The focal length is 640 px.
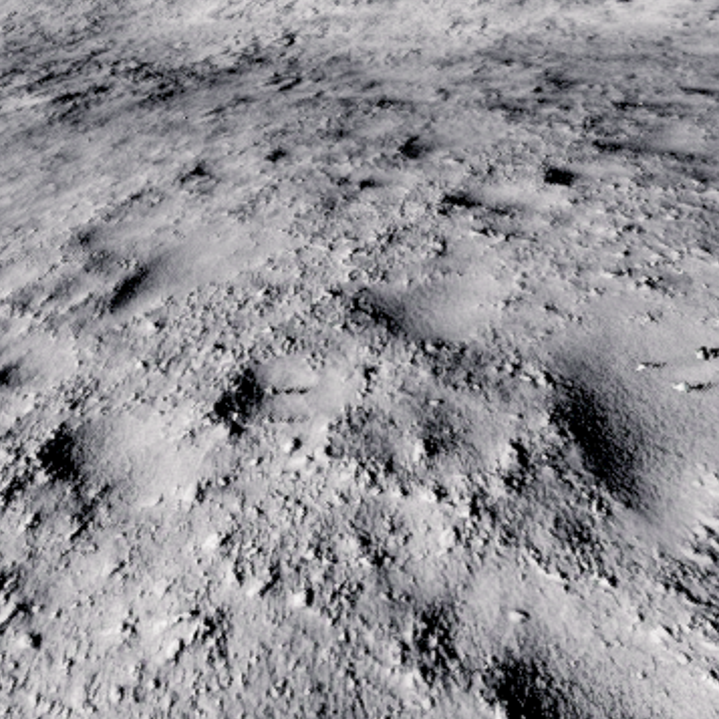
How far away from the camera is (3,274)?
6408mm

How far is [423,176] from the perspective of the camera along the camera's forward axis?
6977 millimetres

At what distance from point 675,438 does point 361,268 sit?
2.76m

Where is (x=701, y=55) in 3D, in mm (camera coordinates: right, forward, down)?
(6063, 11264, -5410)

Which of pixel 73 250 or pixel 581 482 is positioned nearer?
pixel 581 482

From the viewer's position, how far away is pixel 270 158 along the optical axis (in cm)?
866

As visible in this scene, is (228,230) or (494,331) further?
(228,230)

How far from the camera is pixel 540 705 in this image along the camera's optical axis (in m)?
2.06

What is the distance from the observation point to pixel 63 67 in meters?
24.6

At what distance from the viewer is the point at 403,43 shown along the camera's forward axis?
18666mm

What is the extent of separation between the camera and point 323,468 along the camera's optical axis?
3.16 metres

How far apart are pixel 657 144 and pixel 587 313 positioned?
3.87 metres

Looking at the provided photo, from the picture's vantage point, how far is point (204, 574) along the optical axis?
273 cm

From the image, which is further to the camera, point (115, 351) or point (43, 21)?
point (43, 21)

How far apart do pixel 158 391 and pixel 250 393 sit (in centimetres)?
66

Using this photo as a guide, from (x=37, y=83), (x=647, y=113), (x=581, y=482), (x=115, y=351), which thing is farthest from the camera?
(x=37, y=83)

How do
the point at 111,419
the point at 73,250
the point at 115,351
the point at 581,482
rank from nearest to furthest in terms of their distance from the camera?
the point at 581,482 < the point at 111,419 < the point at 115,351 < the point at 73,250

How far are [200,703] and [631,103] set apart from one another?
889 centimetres

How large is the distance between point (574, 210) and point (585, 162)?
1.43 meters

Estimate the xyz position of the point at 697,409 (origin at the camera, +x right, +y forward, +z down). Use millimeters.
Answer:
(1588, 3059, 229)

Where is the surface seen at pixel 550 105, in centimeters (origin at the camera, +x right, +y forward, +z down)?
(274, 912, -366)

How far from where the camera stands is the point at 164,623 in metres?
2.56

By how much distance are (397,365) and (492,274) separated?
4.08ft
